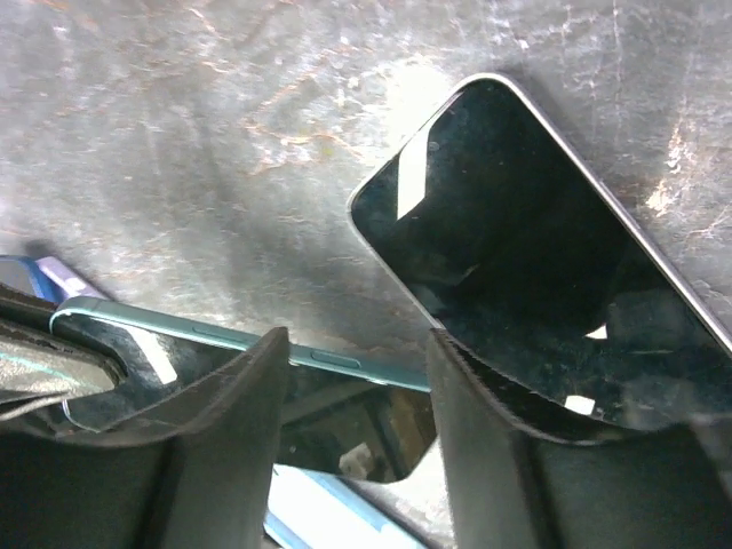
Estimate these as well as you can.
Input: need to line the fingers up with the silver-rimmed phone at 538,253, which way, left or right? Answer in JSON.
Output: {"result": "right"}
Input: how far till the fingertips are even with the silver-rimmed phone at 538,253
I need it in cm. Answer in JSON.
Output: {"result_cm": 1.2}
